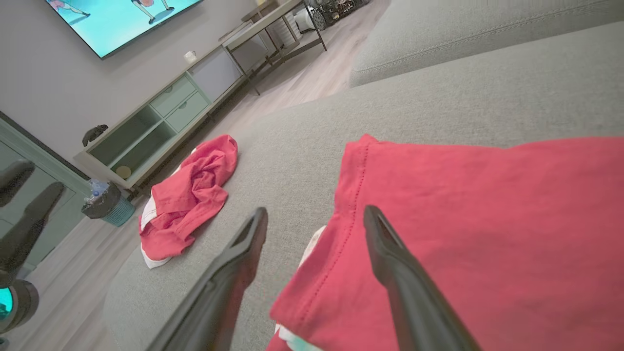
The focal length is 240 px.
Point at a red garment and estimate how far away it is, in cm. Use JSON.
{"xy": [189, 195], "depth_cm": 32.9}
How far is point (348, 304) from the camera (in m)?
0.114
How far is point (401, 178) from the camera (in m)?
0.135
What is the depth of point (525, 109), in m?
0.172
